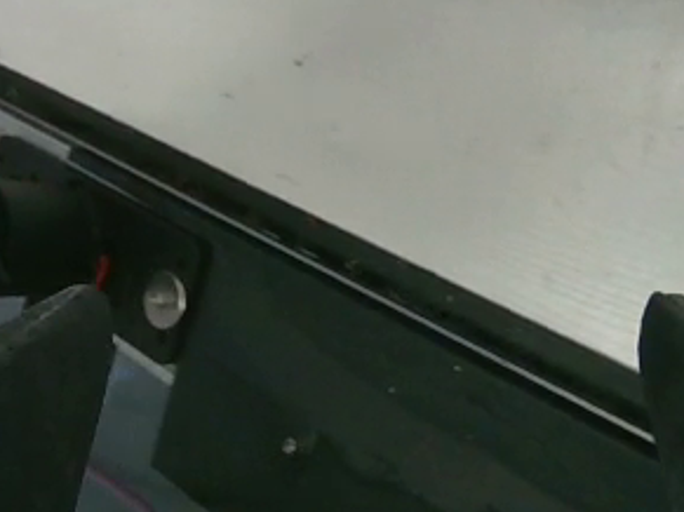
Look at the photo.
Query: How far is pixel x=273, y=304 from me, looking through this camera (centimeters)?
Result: The distance between the lens and pixel x=273, y=304 is 45.0 cm.
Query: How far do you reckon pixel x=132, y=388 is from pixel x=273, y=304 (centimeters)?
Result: The 3D distance between pixel x=132, y=388 and pixel x=273, y=304 comes to 11.5 cm.
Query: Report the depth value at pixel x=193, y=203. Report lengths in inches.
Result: Seen from the camera, pixel x=193, y=203 lies at a depth of 19.2 in.
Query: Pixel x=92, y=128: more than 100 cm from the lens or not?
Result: No.
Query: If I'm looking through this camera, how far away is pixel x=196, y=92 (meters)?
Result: The distance between the lens and pixel x=196, y=92 is 0.487 m.
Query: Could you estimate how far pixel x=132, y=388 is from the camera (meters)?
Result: Pixel x=132, y=388 is at a depth of 0.515 m.
